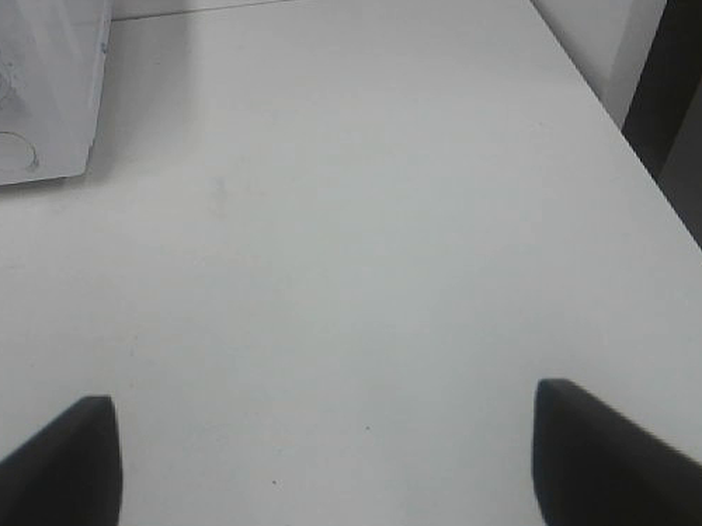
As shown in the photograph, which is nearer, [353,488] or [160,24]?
[353,488]

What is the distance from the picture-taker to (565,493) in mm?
111

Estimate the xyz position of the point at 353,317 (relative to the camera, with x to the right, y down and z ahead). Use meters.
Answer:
(0.001, 0.034, 0.429)

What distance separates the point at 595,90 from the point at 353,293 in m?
0.297

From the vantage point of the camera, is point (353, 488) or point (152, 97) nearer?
point (353, 488)

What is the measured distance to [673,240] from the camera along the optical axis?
1.518ft

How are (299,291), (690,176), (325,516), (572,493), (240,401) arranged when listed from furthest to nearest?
(690,176) > (299,291) > (240,401) > (325,516) > (572,493)

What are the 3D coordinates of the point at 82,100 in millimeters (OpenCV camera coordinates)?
(-198, -120, 509)

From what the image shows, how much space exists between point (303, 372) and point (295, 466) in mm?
57

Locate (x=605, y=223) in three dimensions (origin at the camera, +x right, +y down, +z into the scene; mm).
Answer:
(168, -26, 474)

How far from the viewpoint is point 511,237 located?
0.468 m

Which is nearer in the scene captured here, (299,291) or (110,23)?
(299,291)

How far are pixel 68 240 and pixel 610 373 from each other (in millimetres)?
357

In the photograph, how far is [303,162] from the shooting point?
52.5cm

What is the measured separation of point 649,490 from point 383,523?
0.279 metres

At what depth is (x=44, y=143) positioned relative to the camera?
1.562ft

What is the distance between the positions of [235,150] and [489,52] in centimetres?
24.1

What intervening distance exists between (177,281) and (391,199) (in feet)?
0.519

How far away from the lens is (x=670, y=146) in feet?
3.995

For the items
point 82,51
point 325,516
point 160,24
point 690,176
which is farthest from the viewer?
point 690,176

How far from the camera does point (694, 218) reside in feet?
3.873

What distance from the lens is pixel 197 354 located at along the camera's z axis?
1.365 ft

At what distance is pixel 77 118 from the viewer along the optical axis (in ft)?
1.610
